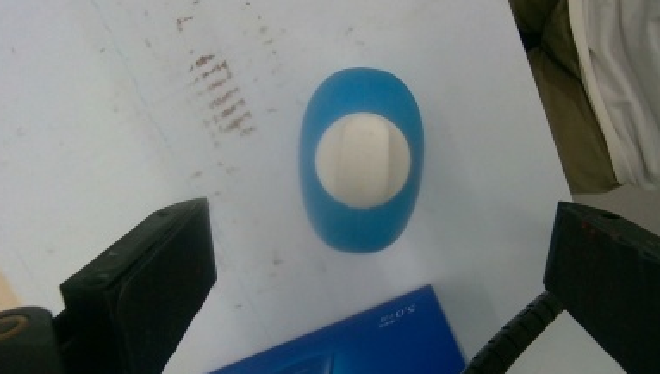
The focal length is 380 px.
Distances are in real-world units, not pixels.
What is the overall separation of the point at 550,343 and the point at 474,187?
6.63 inches

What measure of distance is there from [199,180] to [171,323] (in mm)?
268

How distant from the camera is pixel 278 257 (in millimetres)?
338

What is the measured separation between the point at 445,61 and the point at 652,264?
271 millimetres

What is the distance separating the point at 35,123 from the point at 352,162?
1.104ft

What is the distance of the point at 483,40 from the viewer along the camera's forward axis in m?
0.30

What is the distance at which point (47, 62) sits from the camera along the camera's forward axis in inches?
12.65

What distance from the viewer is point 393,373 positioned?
25.1cm

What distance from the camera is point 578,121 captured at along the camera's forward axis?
1.278 ft

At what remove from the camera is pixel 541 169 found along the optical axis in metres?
0.32

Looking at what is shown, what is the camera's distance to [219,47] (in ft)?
1.02

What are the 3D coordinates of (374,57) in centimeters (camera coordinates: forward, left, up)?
(30.7, -3.7, 10.6)

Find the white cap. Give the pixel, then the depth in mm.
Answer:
[364,161], 124 mm

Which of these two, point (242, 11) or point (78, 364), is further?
point (242, 11)

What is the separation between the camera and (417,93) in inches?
12.23

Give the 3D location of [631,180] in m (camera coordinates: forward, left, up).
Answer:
(0.396, -0.330, 0.008)

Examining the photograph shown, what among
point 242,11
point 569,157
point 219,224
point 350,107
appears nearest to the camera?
point 350,107

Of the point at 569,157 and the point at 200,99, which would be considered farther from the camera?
the point at 569,157
